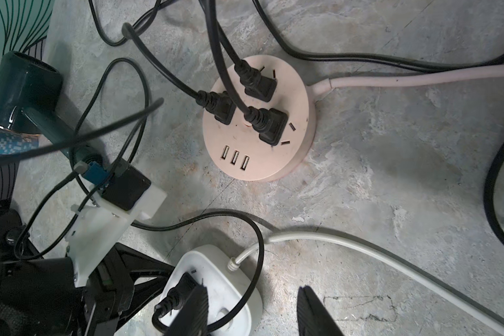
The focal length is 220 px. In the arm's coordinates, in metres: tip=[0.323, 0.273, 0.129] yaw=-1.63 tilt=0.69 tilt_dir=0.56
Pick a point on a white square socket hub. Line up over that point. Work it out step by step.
White square socket hub: pixel (203, 262)
Going straight down, the gripper lands at: (308, 242)
Gap right in the image ≈ -0.098 m
Gap up in the image ≈ -0.022 m
Image right, in the arm's axes = (cos(yaw), sin(yaw)) = (cos(-1.63), sin(-1.63)) = (-0.059, -0.998)
Image up, in the arm's axes = (-sin(yaw), cos(yaw)) = (0.998, -0.059)
Move = gap right × image right + gap up × image up = -0.098 × (-0.059, -0.998) + (-0.022) × (0.998, -0.059) = (-0.016, 0.099) m
New position = tip + move = (0.323, 0.273) + (-0.016, 0.099) = (0.307, 0.372) m
Distance to move = √((-0.016)² + 0.099²) = 0.100 m
Lined up to begin with (within 0.02 m)? 0.100 ≥ 0.02, so no
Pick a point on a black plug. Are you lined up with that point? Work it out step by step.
Black plug: pixel (260, 86)
Going straight down, the gripper lands at: (308, 242)
Gap right in the image ≈ -0.029 m
Gap up in the image ≈ 0.127 m
Image right, in the arm's axes = (cos(yaw), sin(yaw)) = (cos(-1.63), sin(-1.63)) = (-0.059, -0.998)
Image up, in the arm's axes = (-sin(yaw), cos(yaw)) = (0.998, -0.059)
Move = gap right × image right + gap up × image up = -0.029 × (-0.059, -0.998) + 0.127 × (0.998, -0.059) = (0.128, 0.021) m
New position = tip + move = (0.323, 0.273) + (0.128, 0.021) = (0.451, 0.294) m
Distance to move = √(0.128² + 0.021²) = 0.130 m
Lined up (within 0.02 m)? 0.130 ≥ 0.02, so no
